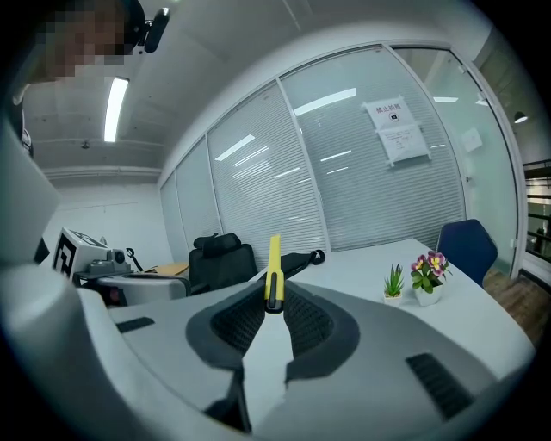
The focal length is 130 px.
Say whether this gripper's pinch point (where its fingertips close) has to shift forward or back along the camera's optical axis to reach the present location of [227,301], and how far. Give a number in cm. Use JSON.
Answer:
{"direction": "back", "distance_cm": 3.8}

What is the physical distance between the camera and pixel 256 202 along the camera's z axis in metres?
1.13

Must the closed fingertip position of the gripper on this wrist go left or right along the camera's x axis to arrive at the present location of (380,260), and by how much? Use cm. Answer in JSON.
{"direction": "right", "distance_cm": 53.3}

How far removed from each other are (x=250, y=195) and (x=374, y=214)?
99.2 centimetres

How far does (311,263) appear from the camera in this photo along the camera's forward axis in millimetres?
774

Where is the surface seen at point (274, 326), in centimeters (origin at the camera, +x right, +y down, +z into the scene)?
(-0.3, 33.8, 34.3)

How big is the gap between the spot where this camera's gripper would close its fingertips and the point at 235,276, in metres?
1.09

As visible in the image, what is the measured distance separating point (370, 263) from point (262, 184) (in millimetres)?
947

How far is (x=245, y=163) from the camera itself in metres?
1.14

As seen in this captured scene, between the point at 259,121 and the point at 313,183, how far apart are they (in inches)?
30.55

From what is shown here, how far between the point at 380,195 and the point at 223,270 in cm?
134.0

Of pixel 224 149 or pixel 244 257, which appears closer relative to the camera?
pixel 244 257

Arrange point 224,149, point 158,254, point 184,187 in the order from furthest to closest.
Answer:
point 158,254 > point 184,187 > point 224,149

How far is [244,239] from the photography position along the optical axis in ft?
4.10

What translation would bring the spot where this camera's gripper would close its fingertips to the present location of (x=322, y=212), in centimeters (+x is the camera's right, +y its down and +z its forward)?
(33.2, -10.0, 75.6)

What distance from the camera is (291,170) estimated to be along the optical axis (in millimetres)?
946

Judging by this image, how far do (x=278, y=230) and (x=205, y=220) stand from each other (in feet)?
3.40

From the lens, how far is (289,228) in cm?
100.9

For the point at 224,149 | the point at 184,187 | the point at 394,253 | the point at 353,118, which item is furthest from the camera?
the point at 184,187

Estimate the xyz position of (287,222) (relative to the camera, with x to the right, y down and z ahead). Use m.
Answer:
(0.094, 0.028, 1.014)

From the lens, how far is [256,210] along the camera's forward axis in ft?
3.74

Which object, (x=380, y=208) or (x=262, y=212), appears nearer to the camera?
(x=380, y=208)

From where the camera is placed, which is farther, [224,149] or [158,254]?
[158,254]

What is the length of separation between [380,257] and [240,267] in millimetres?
1027

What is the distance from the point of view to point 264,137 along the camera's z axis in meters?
1.01

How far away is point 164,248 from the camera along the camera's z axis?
7.658 feet

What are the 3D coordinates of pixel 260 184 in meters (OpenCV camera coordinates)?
(-0.126, -0.296, 1.091)
